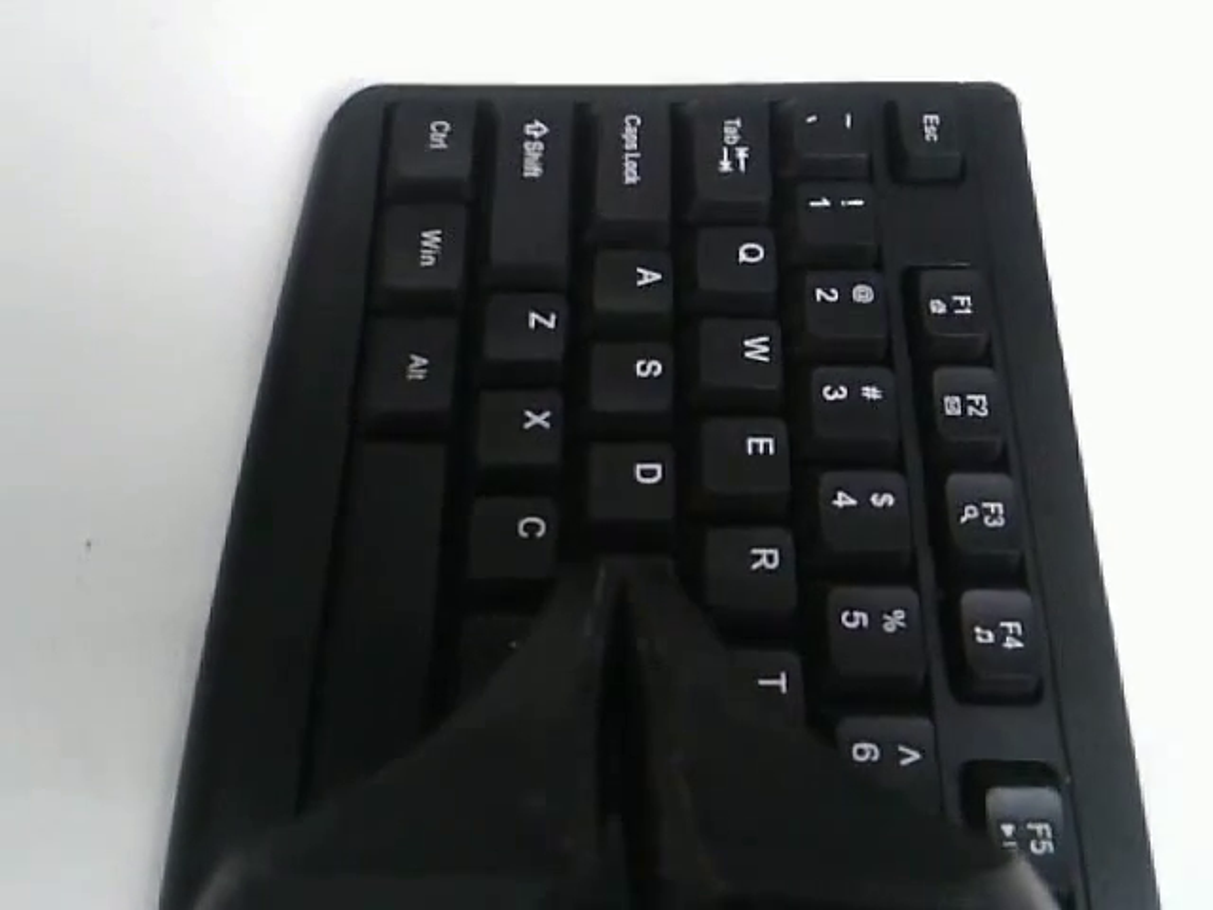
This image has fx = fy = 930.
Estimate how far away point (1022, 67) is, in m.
0.209
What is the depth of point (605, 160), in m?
0.178
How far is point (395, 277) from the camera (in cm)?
17.0
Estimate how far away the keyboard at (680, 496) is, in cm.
15.8
